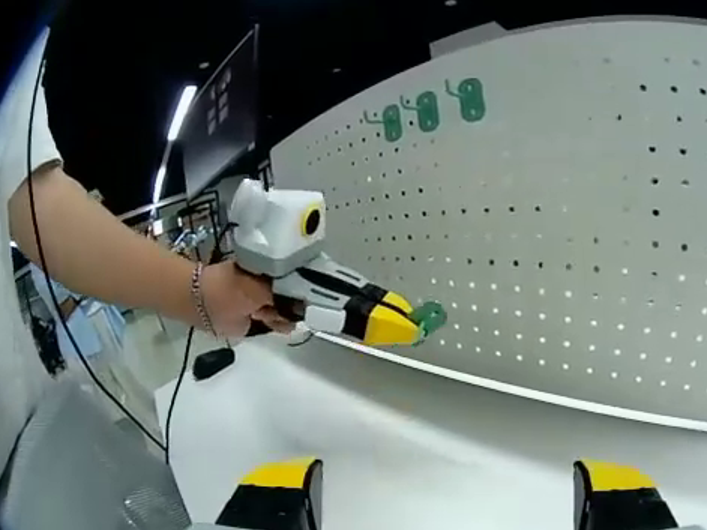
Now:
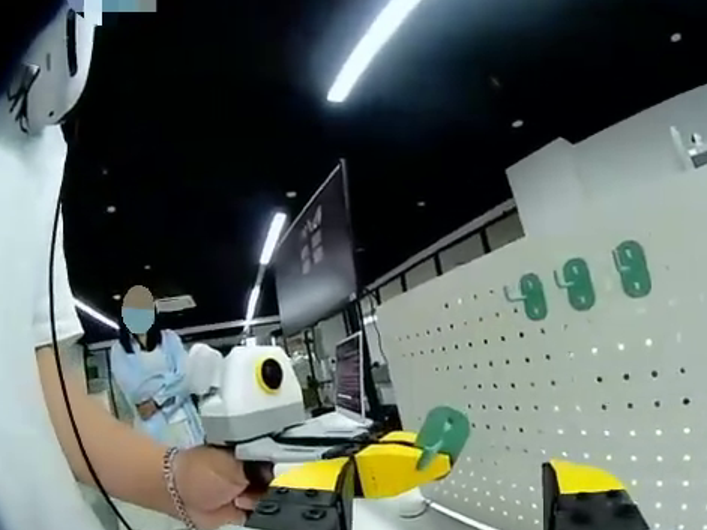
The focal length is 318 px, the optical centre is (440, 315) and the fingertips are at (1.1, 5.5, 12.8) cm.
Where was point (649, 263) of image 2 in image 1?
[485, 95]
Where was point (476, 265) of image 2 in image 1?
[351, 100]
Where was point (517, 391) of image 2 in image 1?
[376, 203]
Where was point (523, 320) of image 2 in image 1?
[382, 142]
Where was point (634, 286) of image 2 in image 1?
[470, 111]
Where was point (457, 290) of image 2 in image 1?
[334, 124]
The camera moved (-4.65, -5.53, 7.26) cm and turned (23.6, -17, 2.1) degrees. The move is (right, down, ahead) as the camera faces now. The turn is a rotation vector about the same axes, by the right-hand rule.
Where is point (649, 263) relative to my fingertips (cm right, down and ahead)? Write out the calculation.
Same point in image 1: (485, 95)
Lens distortion: too large to triangulate
Depth ≈ 20.4 cm
Right of the camera ≈ 16.0 cm
Down from the camera ≈ -4.0 cm
From the fingertips = (right, down, depth) - fingertips = (16.0, -4.0, 20.4) - (1.1, 5.5, 12.8) = (14.9, -9.5, 7.6) cm
Is that point where the fingertips would close? no
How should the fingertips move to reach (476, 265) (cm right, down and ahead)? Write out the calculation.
Same point in image 1: (351, 100)
Lens distortion: too large to triangulate
Depth ≈ 34.8 cm
Right of the camera = (x - centre x) · depth / focal length = (476 - 440) · 34.8 / 318 = 3.9 cm
Down from the camera = (y - centre y) · depth / focal length = (265 - 315) · 34.8 / 318 = -5.5 cm
From the fingertips = (right, down, depth) - fingertips = (3.9, -5.5, 34.8) - (1.1, 5.5, 12.8) = (2.8, -11.0, 22.0) cm
Is that point where the fingertips would close? no
